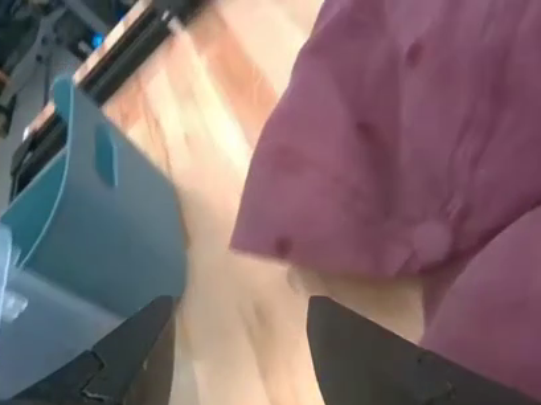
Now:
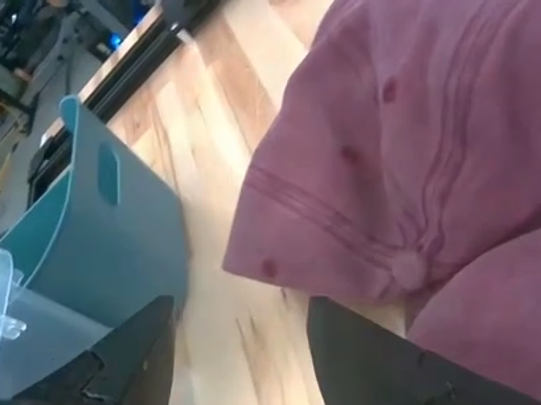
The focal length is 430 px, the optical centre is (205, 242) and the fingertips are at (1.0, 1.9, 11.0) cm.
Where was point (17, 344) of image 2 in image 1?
[17, 329]
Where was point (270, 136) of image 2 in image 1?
[280, 109]
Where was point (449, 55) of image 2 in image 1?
[483, 13]
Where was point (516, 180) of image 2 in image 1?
out of view
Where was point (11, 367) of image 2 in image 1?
[10, 355]
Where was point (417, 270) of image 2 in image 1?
[443, 241]
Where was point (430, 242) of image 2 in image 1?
[458, 209]
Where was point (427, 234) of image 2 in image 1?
[455, 201]
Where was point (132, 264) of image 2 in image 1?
[132, 249]
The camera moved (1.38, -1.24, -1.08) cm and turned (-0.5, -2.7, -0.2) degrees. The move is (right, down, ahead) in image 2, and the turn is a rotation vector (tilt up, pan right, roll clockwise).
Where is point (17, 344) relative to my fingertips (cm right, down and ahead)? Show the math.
In image 1: (17, 329)
Lens distortion: small
Without the rotation = (17, 329) rotated by (0.5, 2.7, 0.2) degrees = (41, 323)
Parallax in x = 41 - 17 = 24 px
Pixels from centre = 41 - 205 = -164 px
Depth = (focal length × move right - pixels from centre × move ahead) / parallax = (430 × 1.38 - (-164) × (-1.08)) / 24 = (593.4 - 177.12) / 24 = 416.28 / 24 = 17.3 cm
Right of the camera = (x - centre x) × depth / focal length = (17 - 205) × 17.3 / 430 = -7.6 cm
Down from the camera = (y - centre y) × depth / focal length = (344 - 242) × 17.3 / 430 = 4.1 cm
From the fingertips = (right, down, depth) - fingertips = (-7.6, 4.1, 17.3) - (1.0, 1.9, 11.0) = (-8.6, 2.2, 6.3) cm
If I closed now, would that point be between the fingertips? no
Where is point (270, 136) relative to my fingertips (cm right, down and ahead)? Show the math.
In image 1: (280, 109)
Lens distortion: small
Without the rotation = (280, 109) rotated by (0.5, 2.7, 0.2) degrees = (302, 104)
Parallax in x = 302 - 270 = 32 px
Pixels from centre = 302 - 205 = 97 px
Depth = (focal length × move right - pixels from centre × move ahead) / parallax = (430 × 1.38 - 97 × (-1.08)) / 32 = (593.4 - (-104.76)) / 32 = 698.16 / 32 = 21.8 cm
Right of the camera = (x - centre x) × depth / focal length = (270 - 205) × 21.8 / 430 = 3.3 cm
Down from the camera = (y - centre y) × depth / focal length = (136 - 242) × 21.8 / 430 = -5.4 cm
From the fingertips = (right, down, depth) - fingertips = (3.3, -5.4, 21.8) - (1.0, 1.9, 11.0) = (2.3, -7.3, 10.8) cm
If I closed now, would that point be between the fingertips? no
